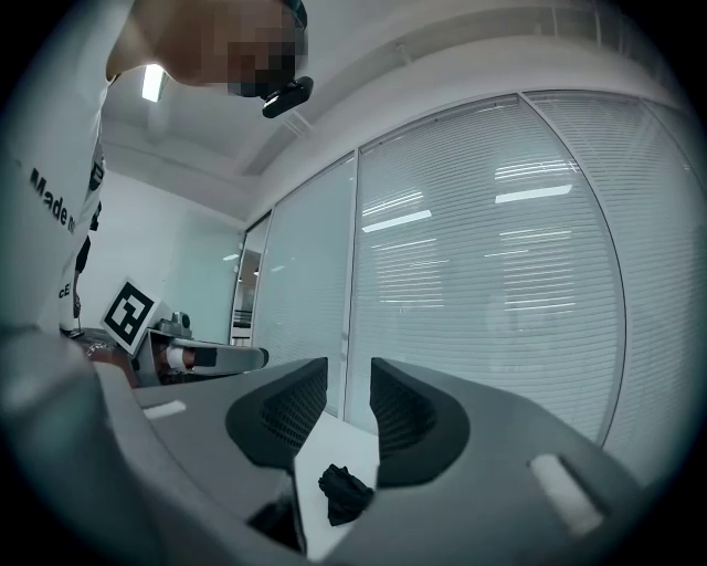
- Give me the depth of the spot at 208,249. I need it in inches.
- 78.2 in
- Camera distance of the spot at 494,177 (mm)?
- 529 mm
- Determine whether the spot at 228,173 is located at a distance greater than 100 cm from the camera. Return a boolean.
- true
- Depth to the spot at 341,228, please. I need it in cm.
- 99.4 cm
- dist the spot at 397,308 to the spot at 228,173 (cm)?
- 347.0 cm
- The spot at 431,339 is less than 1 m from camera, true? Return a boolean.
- true
